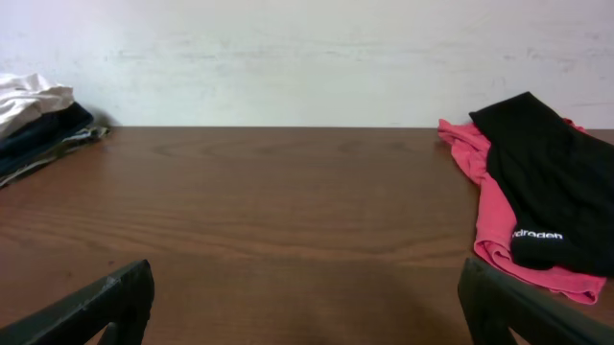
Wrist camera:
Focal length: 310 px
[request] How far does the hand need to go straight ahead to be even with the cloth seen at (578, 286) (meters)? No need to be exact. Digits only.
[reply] 0.13
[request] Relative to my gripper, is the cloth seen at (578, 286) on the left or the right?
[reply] right
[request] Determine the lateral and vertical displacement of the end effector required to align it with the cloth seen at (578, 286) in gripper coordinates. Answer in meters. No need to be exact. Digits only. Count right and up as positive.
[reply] (0.24, -0.13)
